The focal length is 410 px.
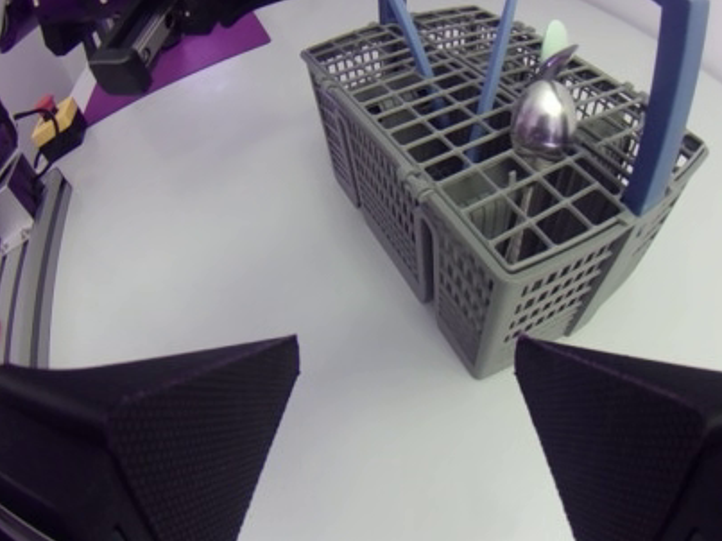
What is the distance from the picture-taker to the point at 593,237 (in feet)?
0.42

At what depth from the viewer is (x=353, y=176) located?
0.28m

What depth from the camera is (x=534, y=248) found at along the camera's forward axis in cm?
14.0

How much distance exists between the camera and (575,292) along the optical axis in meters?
0.17

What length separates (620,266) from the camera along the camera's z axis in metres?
0.17

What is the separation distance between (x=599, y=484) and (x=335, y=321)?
0.21 meters

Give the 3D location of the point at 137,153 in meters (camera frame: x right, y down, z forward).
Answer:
(-0.278, -0.136, 0.431)

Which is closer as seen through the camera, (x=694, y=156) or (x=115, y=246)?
(x=694, y=156)

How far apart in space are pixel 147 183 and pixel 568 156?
15.79 inches

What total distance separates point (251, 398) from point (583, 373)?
6.8cm

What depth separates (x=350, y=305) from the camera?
0.886 feet

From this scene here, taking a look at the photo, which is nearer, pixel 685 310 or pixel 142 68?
pixel 142 68

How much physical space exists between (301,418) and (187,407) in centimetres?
18.6

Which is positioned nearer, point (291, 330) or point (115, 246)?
point (291, 330)

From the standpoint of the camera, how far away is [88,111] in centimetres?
54.8

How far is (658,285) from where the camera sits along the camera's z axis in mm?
234

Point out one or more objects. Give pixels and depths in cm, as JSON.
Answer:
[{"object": "blue arch handle", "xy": [670, 47], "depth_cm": 8.2}, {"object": "metal spoon", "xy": [545, 115], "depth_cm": 14.2}, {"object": "cutlery basket", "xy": [545, 271], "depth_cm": 12.9}]

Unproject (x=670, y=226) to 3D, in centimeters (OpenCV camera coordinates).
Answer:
(24.8, -3.2, 25.8)
